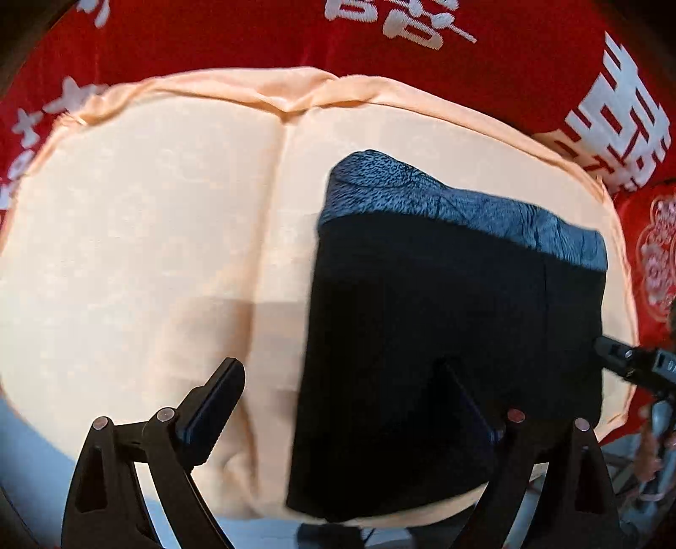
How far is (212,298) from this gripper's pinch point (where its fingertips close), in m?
0.107

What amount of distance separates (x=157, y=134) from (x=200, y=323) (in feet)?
0.639

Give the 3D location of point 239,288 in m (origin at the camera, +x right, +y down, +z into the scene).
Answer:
(-0.074, 0.001, 0.182)

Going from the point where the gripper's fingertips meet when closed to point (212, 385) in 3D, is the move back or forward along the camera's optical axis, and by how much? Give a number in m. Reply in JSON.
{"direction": "back", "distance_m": 0.043}

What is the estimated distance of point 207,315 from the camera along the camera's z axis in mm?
172

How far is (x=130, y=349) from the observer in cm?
14.8

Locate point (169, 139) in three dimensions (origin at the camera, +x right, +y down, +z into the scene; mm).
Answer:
(-164, -142, 180)

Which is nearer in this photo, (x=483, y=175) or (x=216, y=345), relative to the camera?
(x=216, y=345)

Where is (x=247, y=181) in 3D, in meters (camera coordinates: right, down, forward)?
(-0.079, -0.090, 0.199)

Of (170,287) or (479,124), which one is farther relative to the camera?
(479,124)

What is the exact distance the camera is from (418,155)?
229mm

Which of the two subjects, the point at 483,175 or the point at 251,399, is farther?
the point at 483,175

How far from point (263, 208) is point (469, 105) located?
0.918 feet

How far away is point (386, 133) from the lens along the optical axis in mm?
228

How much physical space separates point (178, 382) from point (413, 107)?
343mm

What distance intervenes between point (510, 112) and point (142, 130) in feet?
1.442

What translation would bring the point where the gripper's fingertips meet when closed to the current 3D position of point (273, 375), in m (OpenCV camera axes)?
(-0.047, 0.027, 0.041)

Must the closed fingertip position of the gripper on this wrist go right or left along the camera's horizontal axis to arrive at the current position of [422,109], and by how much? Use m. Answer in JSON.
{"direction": "right", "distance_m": 0.091}

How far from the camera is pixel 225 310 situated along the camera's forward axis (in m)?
0.176

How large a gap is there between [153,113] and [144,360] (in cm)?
24.8

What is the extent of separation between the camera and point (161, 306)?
0.161m

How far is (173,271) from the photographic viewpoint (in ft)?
0.553

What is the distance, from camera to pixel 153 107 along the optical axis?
6.94 inches

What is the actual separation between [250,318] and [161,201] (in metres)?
0.128

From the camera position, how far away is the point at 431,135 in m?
0.233
